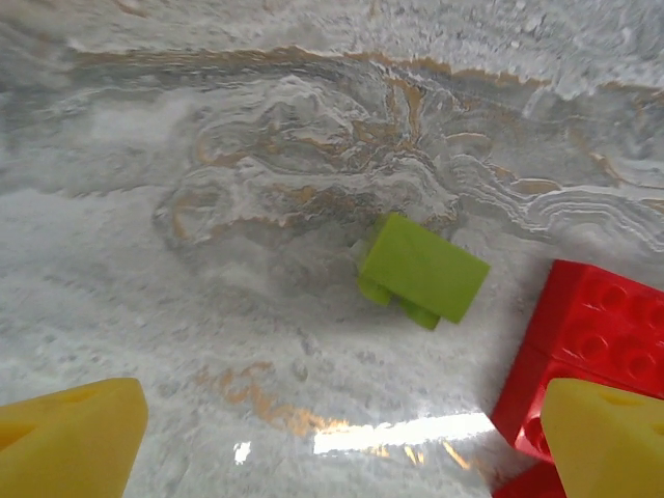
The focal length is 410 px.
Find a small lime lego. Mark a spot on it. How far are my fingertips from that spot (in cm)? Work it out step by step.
Where the fingertips would meet: at (342, 402), depth: about 9.3 cm
Small lime lego: at (423, 270), depth: about 11.2 cm
Ahead = object depth - fingertip depth = 11.2 - 9.3 = 1.9 cm
Right of the fingertips: about 2.3 cm
Down from the fingertips: about -2.9 cm
Straight-line distance = sqrt(ahead^2 + right^2 + down^2) = sqrt(1.9^2 + 2.3^2 + (-2.9)^2) = 4.2 cm
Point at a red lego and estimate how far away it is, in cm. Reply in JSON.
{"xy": [602, 332], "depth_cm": 12.6}
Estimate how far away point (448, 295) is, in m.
0.11
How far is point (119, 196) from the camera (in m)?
0.14
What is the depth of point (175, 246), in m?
0.14
